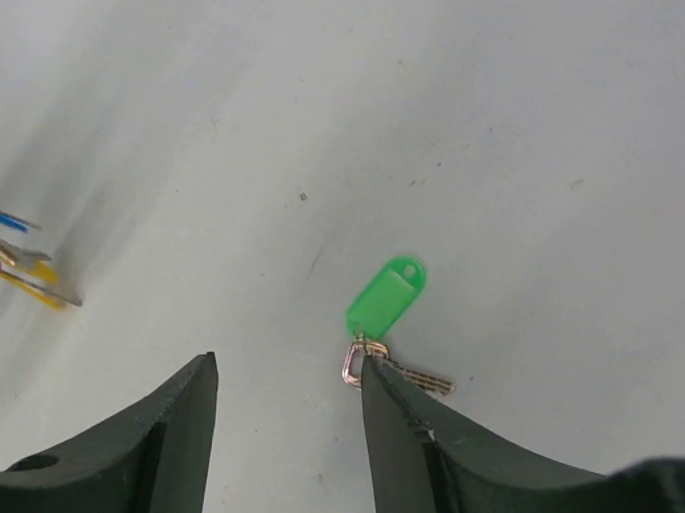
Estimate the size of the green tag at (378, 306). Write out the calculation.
Real span ≈ 4.9 cm
Opposite edges: (351, 337), (418, 262)
Apparent span = √((418 − 351)² + (337 − 262)²) = 101 px
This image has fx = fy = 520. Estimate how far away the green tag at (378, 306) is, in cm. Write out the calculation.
Distance from the camera = focal length × real span / apparent span = 520 × 4.9 / 101 = 25.2 cm
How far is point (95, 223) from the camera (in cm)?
30.8
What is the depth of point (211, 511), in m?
0.270
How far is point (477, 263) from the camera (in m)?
0.251
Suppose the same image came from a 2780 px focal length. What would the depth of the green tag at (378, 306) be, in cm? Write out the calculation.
Distance from the camera = focal length × real span / apparent span = 2780 × 4.9 / 101 = 134.9 cm
